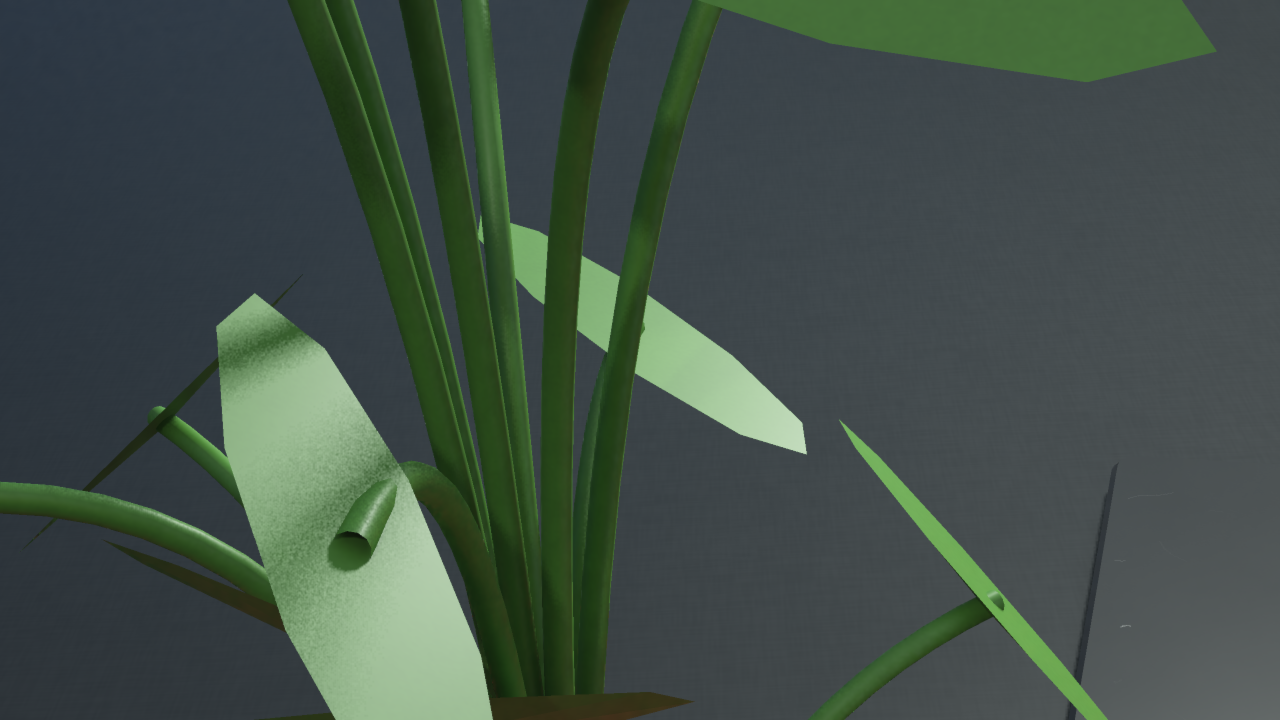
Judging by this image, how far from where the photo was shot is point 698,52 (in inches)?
11.94

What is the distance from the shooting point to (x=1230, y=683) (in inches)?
27.21

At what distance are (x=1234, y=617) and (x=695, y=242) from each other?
1.310ft

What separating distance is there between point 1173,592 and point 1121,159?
1.411 ft

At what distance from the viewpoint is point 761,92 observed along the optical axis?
126.0 cm

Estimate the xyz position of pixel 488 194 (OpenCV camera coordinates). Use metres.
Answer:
(-0.021, -0.023, 0.339)

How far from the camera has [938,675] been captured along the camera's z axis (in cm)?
72.8

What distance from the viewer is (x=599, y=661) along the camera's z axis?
33.1cm

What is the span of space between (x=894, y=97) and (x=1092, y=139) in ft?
0.395

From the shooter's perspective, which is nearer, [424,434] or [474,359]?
[474,359]

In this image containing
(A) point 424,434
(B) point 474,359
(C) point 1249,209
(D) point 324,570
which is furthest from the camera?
(C) point 1249,209

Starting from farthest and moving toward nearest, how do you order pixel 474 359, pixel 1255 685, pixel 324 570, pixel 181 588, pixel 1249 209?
pixel 1249 209 → pixel 181 588 → pixel 1255 685 → pixel 474 359 → pixel 324 570

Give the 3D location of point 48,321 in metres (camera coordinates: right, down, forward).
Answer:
(-0.254, -0.016, 1.032)

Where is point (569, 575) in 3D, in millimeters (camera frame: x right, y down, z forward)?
(-9, 28, 308)

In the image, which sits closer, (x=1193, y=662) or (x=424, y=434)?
(x=1193, y=662)

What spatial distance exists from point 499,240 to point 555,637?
0.059 meters

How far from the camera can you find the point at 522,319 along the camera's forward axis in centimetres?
100.1

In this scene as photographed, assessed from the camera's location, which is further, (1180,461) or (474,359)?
(1180,461)

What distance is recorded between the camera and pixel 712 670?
738mm

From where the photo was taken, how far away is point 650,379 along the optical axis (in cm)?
35.3

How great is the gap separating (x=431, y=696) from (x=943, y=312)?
780 mm

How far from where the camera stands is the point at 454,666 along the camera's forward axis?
220 millimetres

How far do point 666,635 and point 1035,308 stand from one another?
287mm
